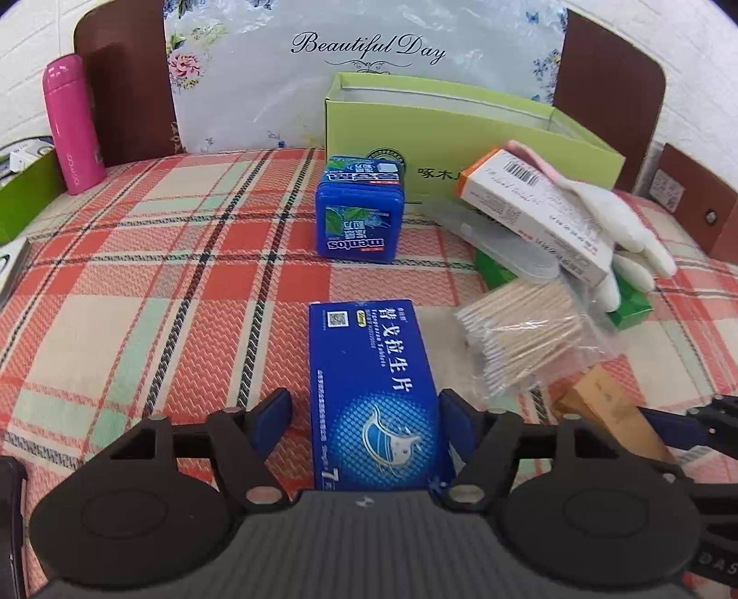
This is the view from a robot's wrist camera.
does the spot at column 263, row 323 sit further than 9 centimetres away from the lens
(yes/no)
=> Yes
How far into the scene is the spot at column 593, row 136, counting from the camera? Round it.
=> 27 centimetres
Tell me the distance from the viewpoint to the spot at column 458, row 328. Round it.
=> 19 centimetres
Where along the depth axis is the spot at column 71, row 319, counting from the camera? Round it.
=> 17 centimetres
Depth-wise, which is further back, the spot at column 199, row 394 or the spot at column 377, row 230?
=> The spot at column 377, row 230
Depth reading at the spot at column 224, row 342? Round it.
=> 18 centimetres
